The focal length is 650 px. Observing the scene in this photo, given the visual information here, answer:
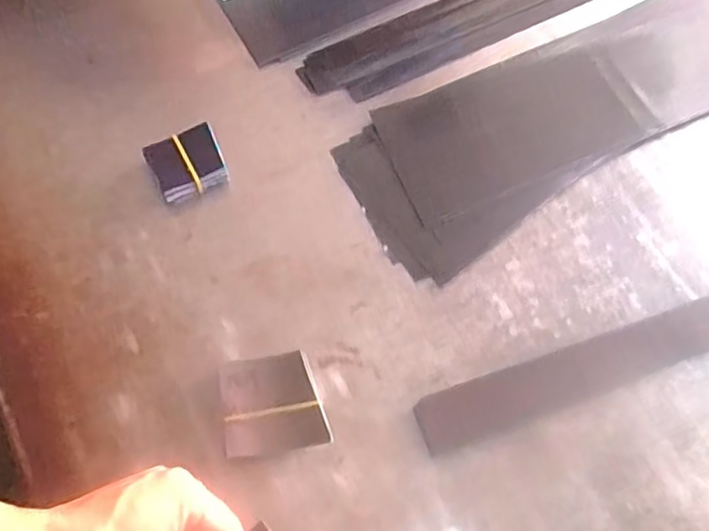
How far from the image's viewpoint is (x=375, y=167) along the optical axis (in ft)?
2.404

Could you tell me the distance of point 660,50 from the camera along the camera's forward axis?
82.3 centimetres

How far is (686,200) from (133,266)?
61.7 cm

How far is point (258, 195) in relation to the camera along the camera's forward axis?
72.0 centimetres

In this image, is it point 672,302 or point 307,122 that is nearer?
point 672,302

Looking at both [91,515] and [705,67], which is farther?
[705,67]

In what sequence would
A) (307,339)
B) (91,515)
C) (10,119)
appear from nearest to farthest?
(91,515), (307,339), (10,119)

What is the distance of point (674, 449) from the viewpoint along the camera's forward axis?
1.996 feet

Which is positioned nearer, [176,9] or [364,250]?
[364,250]

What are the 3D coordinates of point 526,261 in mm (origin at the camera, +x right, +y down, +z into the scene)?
(185, -4, 696)

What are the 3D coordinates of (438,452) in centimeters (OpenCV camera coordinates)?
(7.7, 17.3, 59.7)

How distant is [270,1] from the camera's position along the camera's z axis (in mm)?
852

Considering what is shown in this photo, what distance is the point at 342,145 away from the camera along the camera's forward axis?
745 mm

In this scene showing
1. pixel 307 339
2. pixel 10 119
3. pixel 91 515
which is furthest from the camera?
pixel 10 119

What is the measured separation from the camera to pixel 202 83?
2.571ft

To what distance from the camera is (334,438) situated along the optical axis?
0.599 metres

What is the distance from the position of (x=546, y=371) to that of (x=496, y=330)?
6.2 cm

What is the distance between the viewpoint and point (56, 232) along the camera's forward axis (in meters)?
0.682

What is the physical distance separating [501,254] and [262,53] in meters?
0.394

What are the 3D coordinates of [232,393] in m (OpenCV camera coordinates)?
(-0.114, 0.120, 0.603)

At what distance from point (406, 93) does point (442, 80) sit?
51 mm

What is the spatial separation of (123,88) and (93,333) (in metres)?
0.312

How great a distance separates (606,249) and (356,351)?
299mm
